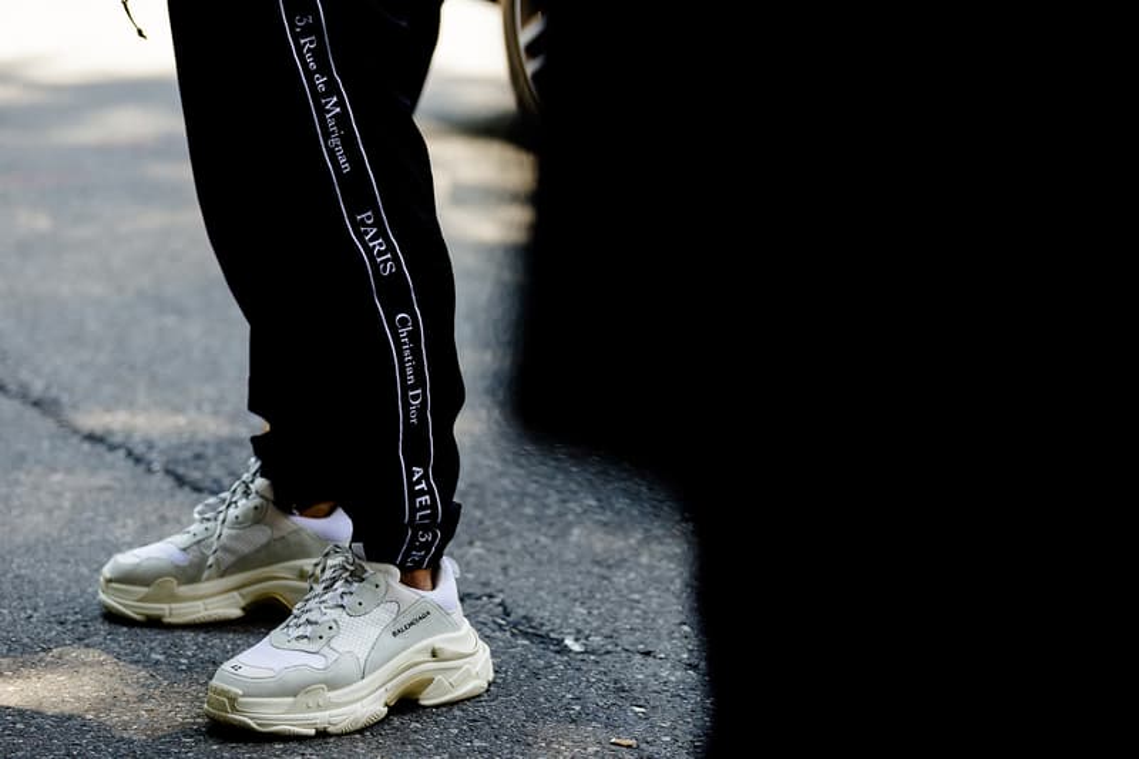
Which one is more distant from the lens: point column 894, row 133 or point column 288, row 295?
Point column 288, row 295, it's more distant.

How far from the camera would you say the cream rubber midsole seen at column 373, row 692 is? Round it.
Depth: 243 centimetres.

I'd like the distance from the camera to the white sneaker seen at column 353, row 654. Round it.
Roughly 243 centimetres.

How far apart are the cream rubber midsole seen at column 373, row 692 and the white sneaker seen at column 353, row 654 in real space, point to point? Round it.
It comes to 4 centimetres.

